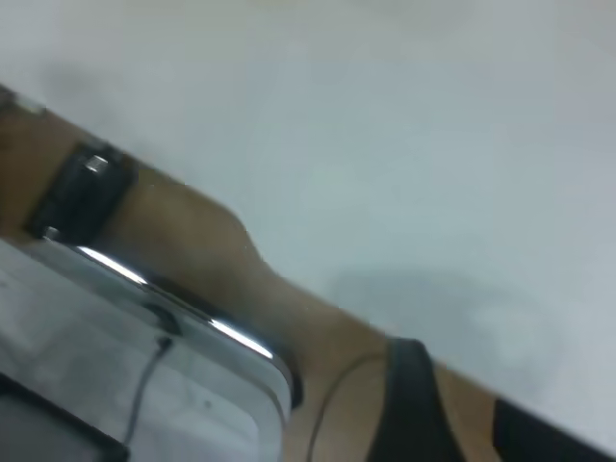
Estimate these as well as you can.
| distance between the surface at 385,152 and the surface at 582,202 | 13.6 centimetres |
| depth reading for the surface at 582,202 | 39.7 centimetres |
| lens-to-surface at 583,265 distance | 39.5 centimetres |
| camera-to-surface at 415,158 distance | 40.5 centimetres |
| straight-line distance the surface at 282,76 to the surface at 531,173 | 18.4 centimetres |
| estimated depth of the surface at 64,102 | 42.3 centimetres |
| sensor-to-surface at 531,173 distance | 40.0 centimetres |
